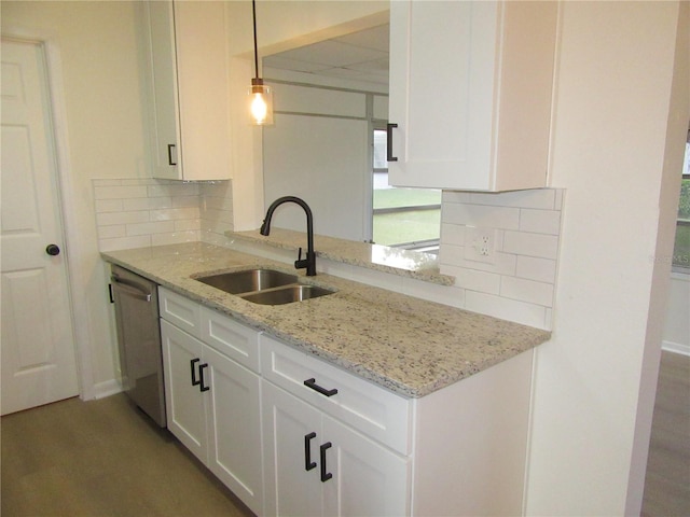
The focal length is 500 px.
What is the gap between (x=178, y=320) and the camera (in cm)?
235

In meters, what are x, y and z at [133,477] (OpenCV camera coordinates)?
(-1.00, 1.03, 2.35)

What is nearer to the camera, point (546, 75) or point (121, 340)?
point (546, 75)

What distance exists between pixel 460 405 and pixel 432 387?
0.75ft

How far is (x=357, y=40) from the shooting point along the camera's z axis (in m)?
3.29

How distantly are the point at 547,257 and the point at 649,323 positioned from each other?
346 millimetres

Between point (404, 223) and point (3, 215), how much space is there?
4.08 m

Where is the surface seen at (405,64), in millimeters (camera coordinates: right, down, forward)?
(190, -607, 1554)

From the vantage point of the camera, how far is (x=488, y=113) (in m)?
1.37

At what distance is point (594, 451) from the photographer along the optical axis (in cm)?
162

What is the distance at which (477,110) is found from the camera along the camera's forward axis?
1.40 m

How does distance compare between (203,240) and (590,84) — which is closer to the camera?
(590,84)

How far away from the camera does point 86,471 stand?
2393 millimetres

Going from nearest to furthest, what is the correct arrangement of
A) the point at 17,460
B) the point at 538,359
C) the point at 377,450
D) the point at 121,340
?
the point at 377,450 < the point at 538,359 < the point at 17,460 < the point at 121,340

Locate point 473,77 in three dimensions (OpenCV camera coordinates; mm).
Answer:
(359, -507, 1390)

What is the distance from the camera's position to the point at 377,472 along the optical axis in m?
1.39

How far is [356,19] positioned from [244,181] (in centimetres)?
134

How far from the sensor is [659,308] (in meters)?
1.52

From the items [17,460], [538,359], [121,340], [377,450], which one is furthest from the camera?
[121,340]

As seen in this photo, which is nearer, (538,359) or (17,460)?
(538,359)

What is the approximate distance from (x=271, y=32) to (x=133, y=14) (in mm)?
1034

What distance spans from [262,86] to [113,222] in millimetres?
1392

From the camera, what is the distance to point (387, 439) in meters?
1.34
